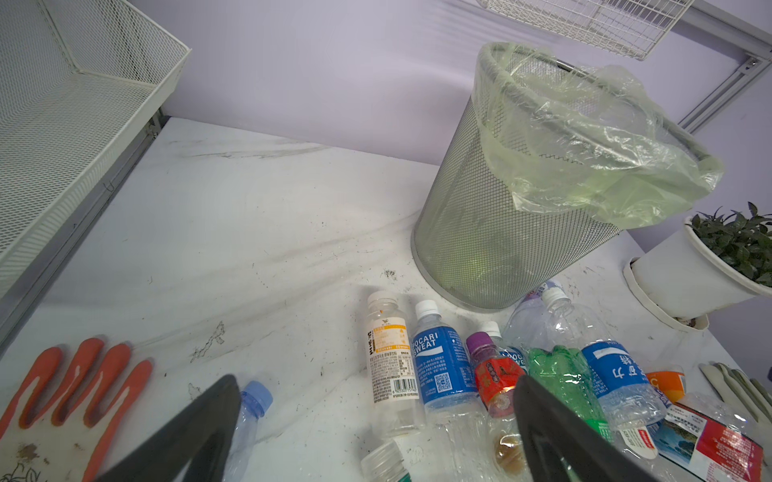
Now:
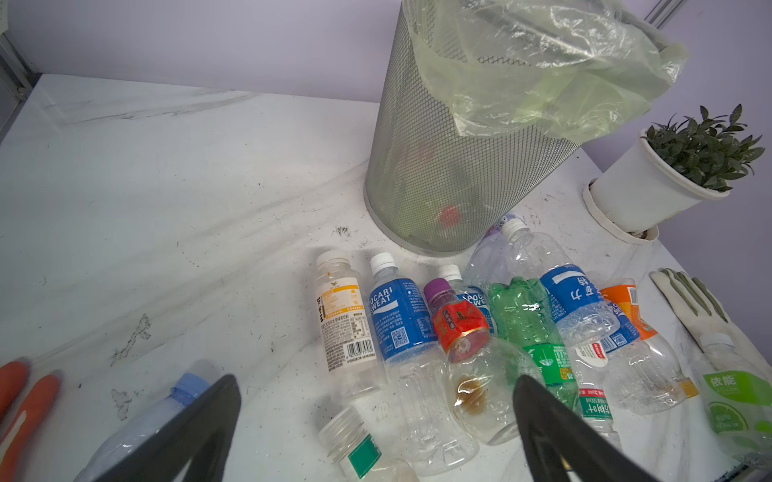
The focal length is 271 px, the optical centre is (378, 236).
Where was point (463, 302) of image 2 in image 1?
[506, 359]
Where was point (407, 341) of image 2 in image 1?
[450, 387]
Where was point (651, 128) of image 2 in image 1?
[697, 216]
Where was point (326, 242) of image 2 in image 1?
[375, 282]
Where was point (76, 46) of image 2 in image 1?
[199, 99]
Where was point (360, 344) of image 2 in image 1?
[405, 381]
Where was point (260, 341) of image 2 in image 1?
[312, 363]
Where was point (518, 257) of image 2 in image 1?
[557, 325]
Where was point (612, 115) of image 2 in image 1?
[655, 210]
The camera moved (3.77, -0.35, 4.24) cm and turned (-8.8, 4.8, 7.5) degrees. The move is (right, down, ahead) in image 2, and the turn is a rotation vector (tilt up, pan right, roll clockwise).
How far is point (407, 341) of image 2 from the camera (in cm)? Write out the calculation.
Same point in image 1: (450, 387)
Lens distortion: small, but non-square pixels can throw off triangulation
Depth ≈ 27.3 cm
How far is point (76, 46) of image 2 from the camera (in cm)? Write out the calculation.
Same point in image 1: (199, 99)
Lens distortion: small, but non-square pixels can throw off triangulation
Depth ≈ 42.0 cm
